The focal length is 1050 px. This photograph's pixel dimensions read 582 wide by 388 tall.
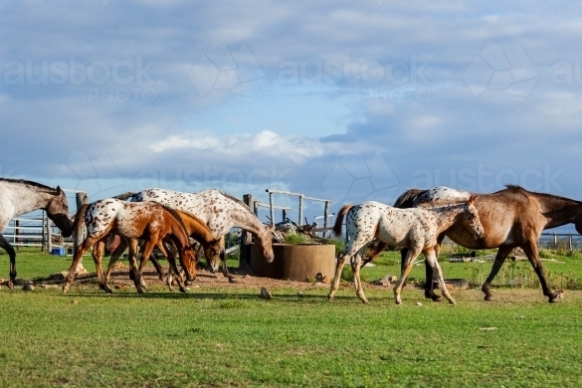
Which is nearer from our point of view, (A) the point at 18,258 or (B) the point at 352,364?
(B) the point at 352,364

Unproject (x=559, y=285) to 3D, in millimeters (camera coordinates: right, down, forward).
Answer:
(5743, 1947, 22274)

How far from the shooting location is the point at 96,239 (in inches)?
746

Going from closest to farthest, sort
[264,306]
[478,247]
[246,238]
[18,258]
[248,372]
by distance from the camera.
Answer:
[248,372] < [264,306] < [478,247] < [246,238] < [18,258]

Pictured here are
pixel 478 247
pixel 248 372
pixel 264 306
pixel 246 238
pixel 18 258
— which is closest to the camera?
pixel 248 372

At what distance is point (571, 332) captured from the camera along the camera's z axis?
12291 mm

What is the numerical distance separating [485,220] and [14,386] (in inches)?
506

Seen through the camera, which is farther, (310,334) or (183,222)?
(183,222)

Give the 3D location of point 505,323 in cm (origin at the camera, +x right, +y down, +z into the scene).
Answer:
(277, 167, 1341)

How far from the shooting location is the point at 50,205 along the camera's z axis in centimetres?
2055

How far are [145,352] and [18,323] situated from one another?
3252 mm

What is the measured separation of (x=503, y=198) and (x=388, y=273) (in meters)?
8.48

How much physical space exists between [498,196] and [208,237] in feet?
19.5

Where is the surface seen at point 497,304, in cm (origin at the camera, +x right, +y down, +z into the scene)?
(343, 184, 1726)

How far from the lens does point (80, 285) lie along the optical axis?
19.9 m

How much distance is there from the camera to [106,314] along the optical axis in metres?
13.9

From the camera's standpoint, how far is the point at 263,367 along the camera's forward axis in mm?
8814

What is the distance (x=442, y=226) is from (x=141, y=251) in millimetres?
5873

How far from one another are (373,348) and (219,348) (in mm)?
1526

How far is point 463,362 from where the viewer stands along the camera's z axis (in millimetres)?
9288

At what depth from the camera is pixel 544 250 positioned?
4601cm

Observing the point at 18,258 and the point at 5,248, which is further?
the point at 18,258

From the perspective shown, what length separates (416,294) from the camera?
19.6 meters
